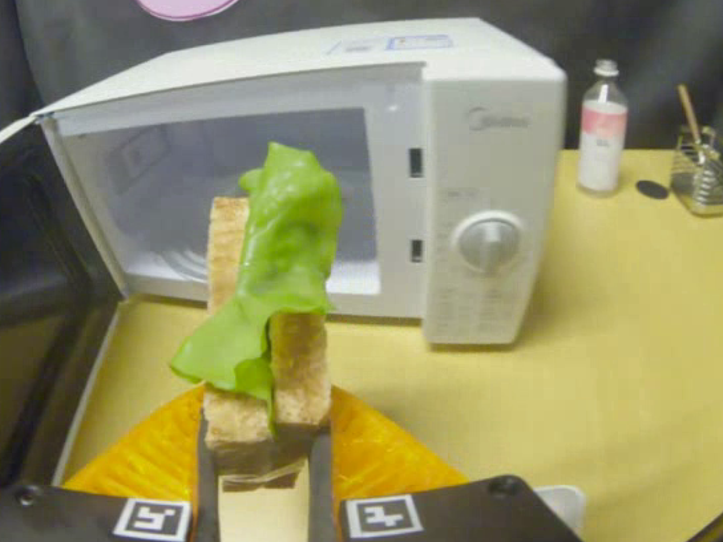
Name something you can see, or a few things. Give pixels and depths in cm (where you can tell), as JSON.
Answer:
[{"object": "food", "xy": [269, 304], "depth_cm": 10.5}, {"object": "white microwave", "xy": [483, 158], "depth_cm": 23.8}, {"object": "wooden table", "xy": [669, 358]}, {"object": "stick", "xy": [690, 110]}, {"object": "small bottle", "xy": [602, 145], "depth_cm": 44.1}]

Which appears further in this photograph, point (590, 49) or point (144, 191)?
point (590, 49)

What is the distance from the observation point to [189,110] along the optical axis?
257 mm

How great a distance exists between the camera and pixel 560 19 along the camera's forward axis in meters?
0.43

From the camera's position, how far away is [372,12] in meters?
0.47

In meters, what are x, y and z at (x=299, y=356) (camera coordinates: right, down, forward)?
(-0.016, 0.027, 0.113)

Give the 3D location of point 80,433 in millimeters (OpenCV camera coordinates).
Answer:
(-230, 177, 290)

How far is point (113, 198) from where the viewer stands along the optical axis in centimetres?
34.1

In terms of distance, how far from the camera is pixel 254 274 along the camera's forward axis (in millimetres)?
107

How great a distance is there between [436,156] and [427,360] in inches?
7.70

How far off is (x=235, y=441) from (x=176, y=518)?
33 millimetres

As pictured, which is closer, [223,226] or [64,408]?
[223,226]

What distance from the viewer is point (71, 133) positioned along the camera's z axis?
26.8 cm

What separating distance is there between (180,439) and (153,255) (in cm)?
34.3

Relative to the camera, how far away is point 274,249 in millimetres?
108

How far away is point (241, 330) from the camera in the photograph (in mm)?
103

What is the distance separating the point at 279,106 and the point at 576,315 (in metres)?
0.33

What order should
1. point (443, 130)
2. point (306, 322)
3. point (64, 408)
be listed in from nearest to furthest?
point (306, 322), point (443, 130), point (64, 408)
